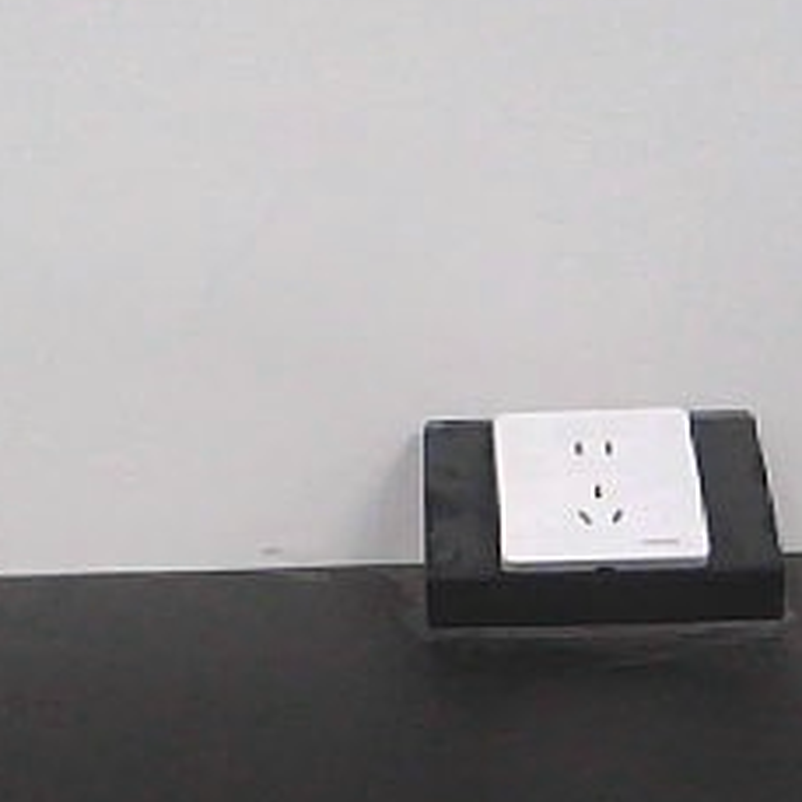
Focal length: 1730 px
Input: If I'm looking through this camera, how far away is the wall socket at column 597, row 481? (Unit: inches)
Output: 28.7 in
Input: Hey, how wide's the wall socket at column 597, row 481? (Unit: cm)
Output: 8.3 cm
